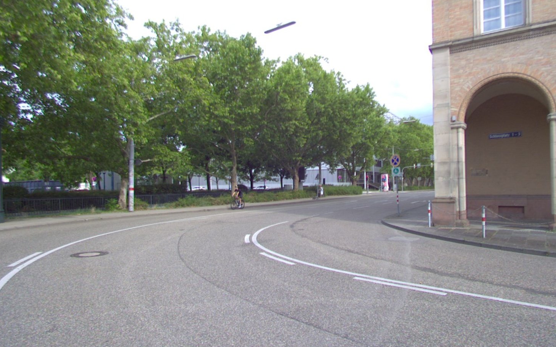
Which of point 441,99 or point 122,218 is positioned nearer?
point 441,99

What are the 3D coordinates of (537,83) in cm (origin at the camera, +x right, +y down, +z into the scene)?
(774, -260, 1126)

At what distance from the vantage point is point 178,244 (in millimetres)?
10177

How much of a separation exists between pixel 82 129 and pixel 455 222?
67.9 ft

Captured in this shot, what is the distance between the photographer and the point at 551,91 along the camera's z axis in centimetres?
1103

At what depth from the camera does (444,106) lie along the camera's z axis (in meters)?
12.6

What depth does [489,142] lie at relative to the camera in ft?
48.1

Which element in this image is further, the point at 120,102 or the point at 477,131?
the point at 120,102

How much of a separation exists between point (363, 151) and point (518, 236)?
50338 mm

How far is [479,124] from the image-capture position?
1486cm

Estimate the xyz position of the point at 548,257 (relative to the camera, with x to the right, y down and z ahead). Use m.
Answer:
(5.72, 1.72, 7.90)

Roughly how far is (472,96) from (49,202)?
2662 cm

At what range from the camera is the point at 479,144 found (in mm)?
14868

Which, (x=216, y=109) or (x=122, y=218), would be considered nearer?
(x=122, y=218)

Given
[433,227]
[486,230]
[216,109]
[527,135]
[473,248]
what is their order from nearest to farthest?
[473,248] < [486,230] < [433,227] < [527,135] < [216,109]

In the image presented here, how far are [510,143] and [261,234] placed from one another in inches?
393

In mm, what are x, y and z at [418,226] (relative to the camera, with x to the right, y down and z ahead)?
(4812, 1776, 12888)

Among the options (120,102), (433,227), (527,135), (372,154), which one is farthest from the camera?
(372,154)

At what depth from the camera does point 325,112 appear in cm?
3833

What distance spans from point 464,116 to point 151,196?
28124mm

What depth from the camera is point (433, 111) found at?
12689 millimetres

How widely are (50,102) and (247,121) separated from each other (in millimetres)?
13964

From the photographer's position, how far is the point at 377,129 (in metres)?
58.0
